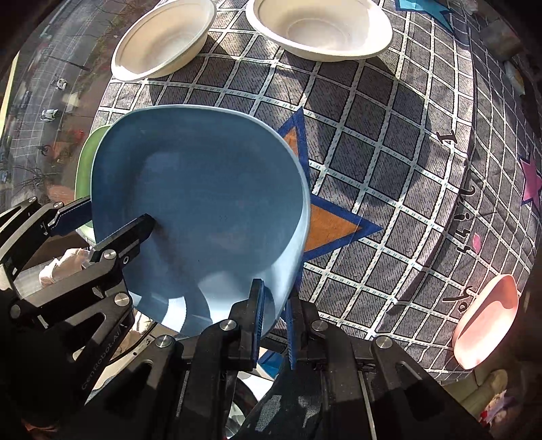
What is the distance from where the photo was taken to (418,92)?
0.177 m

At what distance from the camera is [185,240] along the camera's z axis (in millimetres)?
147

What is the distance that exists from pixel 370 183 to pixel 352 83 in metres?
0.126

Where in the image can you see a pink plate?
[488, 321]

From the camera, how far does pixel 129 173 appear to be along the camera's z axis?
124 millimetres

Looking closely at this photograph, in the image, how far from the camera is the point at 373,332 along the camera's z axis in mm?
254

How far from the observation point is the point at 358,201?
0.222 m

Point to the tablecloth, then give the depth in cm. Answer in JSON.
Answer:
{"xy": [389, 152], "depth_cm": 20.3}

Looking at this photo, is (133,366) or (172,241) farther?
(172,241)

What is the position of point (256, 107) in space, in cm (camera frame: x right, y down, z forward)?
(-1.9, -14.2, 21.3)

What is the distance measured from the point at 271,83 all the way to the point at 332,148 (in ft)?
0.350

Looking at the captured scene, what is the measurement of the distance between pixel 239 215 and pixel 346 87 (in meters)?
0.202

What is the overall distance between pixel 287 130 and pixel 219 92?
0.330 ft

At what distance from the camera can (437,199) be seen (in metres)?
0.205

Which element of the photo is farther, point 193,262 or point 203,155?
point 193,262

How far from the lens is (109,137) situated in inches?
3.91

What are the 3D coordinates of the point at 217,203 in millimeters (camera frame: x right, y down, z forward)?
(-35, -17, 131)

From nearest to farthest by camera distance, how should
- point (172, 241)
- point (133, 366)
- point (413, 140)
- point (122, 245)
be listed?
point (133, 366), point (122, 245), point (172, 241), point (413, 140)

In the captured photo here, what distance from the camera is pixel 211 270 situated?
15.1cm
